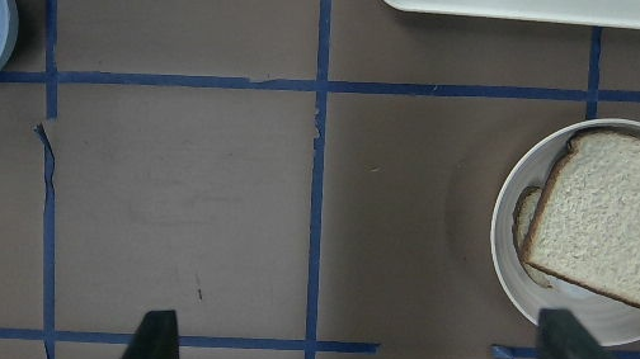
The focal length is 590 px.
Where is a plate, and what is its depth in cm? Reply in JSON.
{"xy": [612, 321], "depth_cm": 52.3}
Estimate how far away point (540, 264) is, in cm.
48.7
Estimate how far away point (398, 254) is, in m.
0.533
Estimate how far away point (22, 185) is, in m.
0.529
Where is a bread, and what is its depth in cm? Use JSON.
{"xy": [606, 216], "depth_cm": 49.1}
